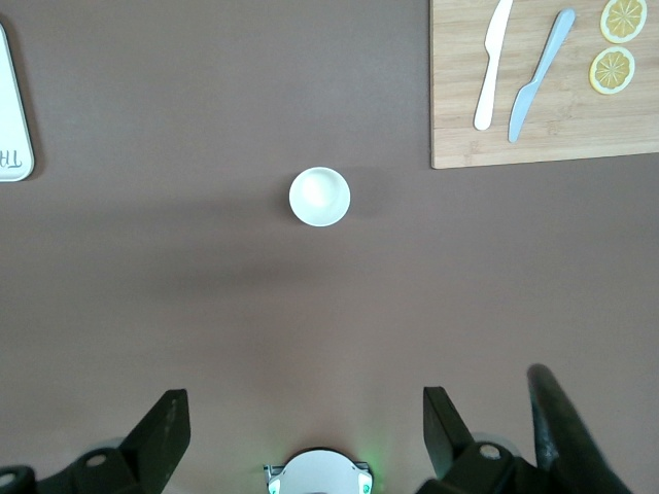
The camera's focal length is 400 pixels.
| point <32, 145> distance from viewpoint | 22in |
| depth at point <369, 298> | 25in |
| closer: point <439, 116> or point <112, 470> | Point <112, 470> |
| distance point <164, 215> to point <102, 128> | 6in |
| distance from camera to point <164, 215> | 23in |
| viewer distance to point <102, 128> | 22in |
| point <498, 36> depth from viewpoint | 20in |
